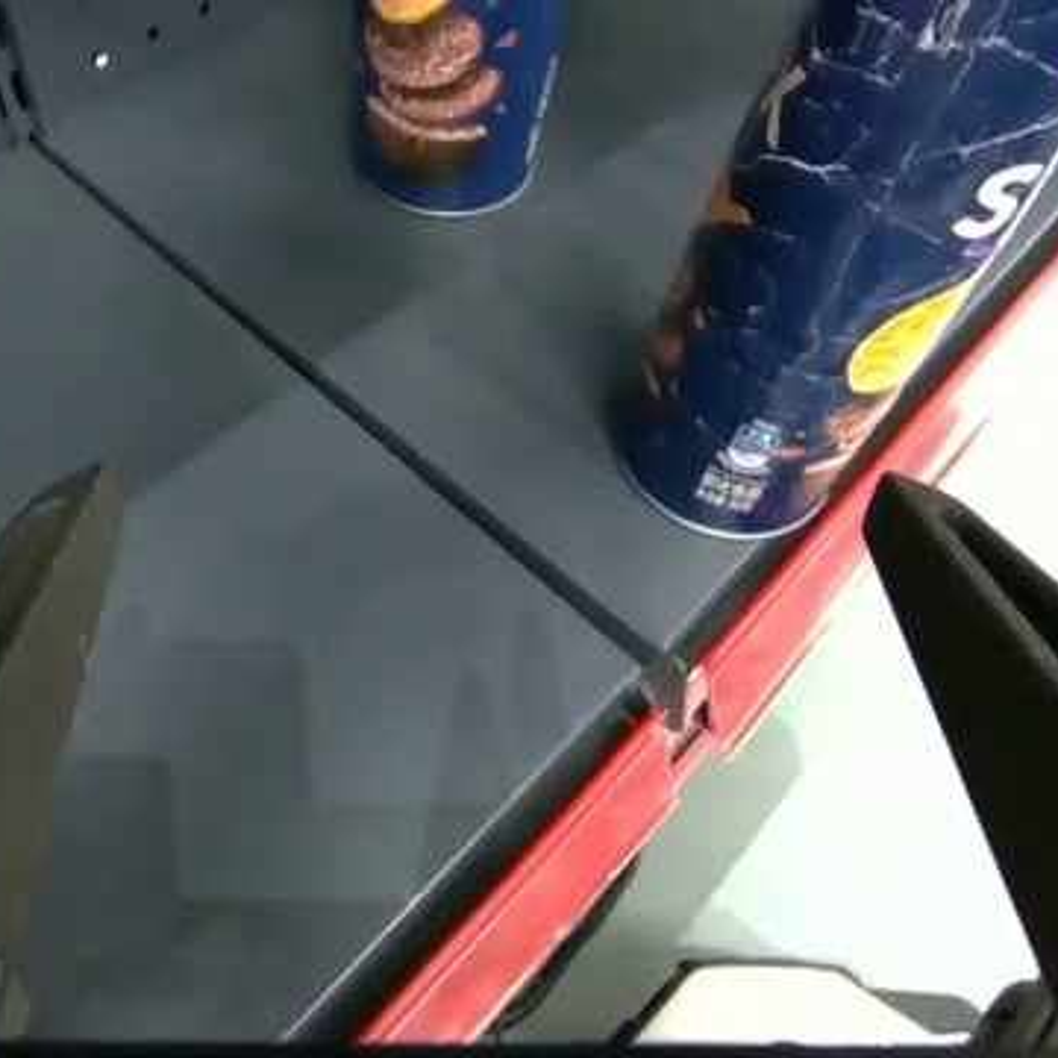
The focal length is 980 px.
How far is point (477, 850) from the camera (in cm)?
23.5
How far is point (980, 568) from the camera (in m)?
0.110
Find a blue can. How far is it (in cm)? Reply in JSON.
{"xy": [930, 92], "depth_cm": 17.7}
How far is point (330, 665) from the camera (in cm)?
25.6
